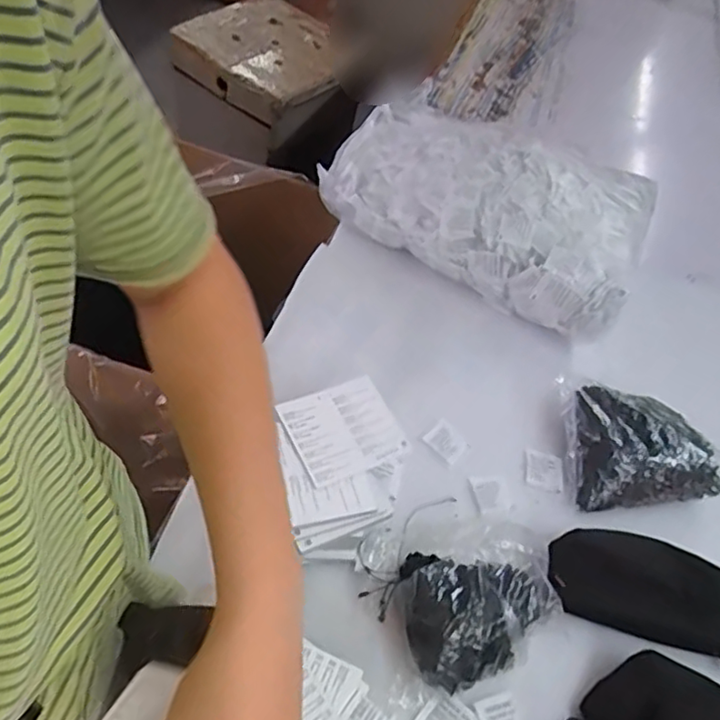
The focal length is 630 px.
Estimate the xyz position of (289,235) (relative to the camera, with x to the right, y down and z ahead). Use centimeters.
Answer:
(-12.9, -22.9, 115.1)

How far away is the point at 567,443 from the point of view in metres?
0.669

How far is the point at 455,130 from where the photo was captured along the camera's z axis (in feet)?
2.849

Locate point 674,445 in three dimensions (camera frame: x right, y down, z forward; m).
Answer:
(0.323, 0.088, 0.646)

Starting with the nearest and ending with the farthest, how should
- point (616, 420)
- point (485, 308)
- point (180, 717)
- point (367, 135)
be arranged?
point (180, 717)
point (616, 420)
point (485, 308)
point (367, 135)

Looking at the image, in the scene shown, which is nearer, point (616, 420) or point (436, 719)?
point (436, 719)

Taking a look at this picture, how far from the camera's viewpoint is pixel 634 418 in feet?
2.147

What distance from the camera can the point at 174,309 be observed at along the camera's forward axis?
0.369 meters

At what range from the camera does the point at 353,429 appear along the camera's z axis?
1.877 feet

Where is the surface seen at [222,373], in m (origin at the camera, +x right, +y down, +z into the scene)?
(-0.077, 0.007, 0.349)

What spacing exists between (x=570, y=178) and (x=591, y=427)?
332 millimetres

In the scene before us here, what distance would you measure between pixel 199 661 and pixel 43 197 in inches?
8.89

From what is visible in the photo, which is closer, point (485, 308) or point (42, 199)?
point (42, 199)

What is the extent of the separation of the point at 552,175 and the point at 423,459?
1.349ft

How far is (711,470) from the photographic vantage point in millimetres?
658

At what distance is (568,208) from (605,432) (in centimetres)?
29.3

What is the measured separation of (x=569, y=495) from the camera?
647 millimetres

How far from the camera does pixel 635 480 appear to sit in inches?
25.39

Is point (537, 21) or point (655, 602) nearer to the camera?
point (655, 602)

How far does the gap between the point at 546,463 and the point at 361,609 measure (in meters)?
0.255

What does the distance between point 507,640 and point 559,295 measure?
1.300 ft

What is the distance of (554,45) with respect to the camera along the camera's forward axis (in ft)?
4.225

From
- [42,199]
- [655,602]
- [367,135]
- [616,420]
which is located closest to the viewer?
[42,199]
